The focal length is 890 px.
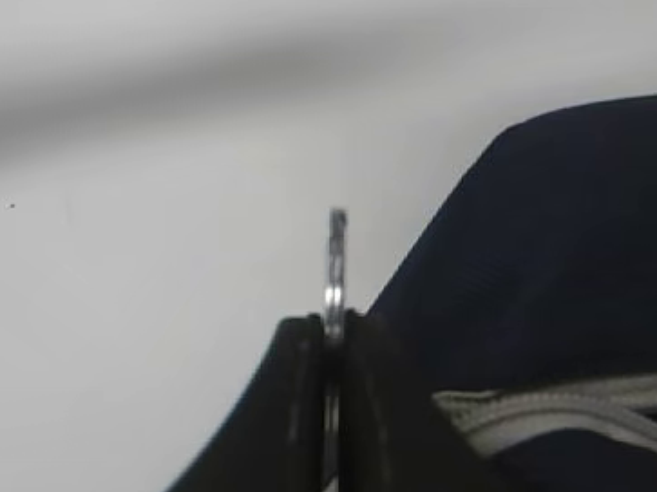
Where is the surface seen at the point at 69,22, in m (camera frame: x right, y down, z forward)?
(-0.169, -0.146, 0.577)

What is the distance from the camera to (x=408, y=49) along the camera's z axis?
0.561m

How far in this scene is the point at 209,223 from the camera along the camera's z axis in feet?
1.515

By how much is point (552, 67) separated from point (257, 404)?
496 millimetres

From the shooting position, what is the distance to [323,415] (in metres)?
0.095

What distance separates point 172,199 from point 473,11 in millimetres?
253

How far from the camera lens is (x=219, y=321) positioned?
421 mm

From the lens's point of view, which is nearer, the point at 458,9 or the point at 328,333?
the point at 328,333

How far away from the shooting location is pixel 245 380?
1.315 feet

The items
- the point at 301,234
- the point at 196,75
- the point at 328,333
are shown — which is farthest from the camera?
the point at 196,75

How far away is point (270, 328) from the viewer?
41.9cm

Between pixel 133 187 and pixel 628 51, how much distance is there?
1.055 ft

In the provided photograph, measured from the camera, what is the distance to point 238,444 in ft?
0.283

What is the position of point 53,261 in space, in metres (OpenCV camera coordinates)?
(-0.136, 0.007, 0.445)

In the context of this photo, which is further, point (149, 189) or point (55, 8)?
point (55, 8)

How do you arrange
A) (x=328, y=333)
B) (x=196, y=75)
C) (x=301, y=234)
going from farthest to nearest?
(x=196, y=75) → (x=301, y=234) → (x=328, y=333)

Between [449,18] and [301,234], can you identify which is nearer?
[301,234]

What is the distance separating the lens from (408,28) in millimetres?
577

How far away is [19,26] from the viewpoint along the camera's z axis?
0.573 metres

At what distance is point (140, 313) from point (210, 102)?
0.517ft

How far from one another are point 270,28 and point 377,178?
0.507ft

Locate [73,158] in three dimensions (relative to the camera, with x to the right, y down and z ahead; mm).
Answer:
(-141, -49, 493)

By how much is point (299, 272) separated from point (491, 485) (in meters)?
0.362
